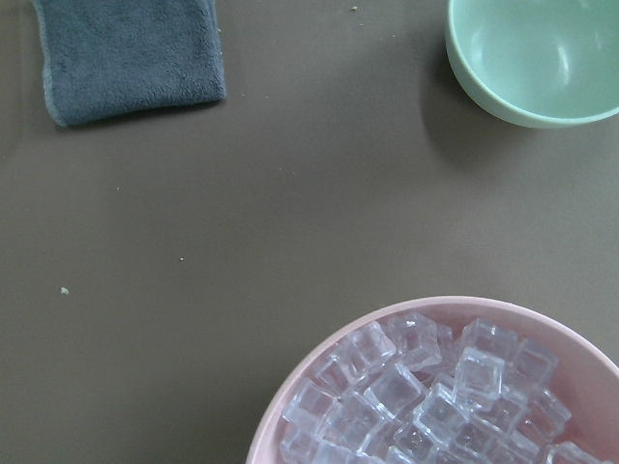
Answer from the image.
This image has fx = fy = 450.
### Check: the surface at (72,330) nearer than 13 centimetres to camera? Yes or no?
no

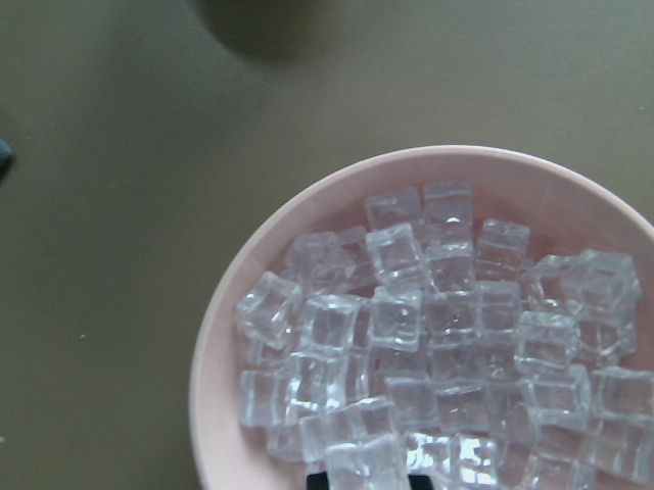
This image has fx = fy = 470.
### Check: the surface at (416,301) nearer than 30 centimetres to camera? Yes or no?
yes

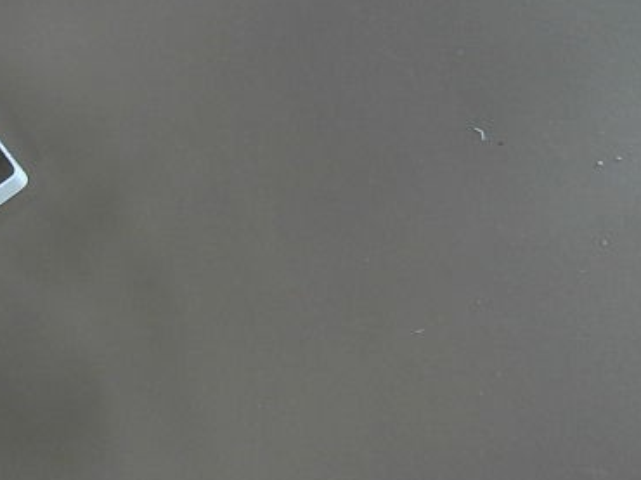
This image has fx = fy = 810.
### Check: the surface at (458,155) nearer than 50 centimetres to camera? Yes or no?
yes

